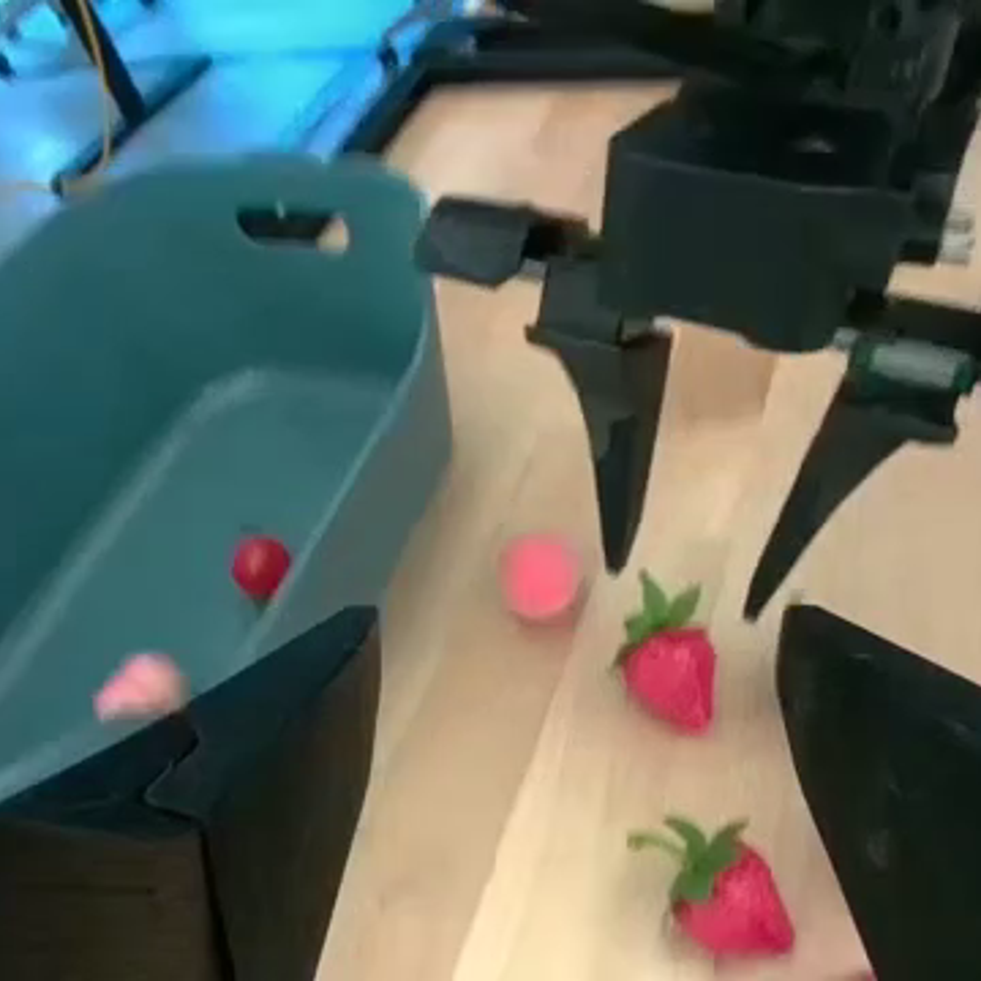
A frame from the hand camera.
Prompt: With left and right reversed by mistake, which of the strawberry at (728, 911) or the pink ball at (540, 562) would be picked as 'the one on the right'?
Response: the pink ball

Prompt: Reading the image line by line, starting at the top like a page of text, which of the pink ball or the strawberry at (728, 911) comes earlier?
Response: the pink ball

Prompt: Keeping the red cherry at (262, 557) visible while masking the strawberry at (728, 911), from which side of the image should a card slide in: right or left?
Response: right

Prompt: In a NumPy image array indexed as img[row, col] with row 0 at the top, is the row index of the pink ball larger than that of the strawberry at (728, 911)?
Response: no

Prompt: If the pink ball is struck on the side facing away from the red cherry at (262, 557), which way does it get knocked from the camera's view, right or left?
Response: left

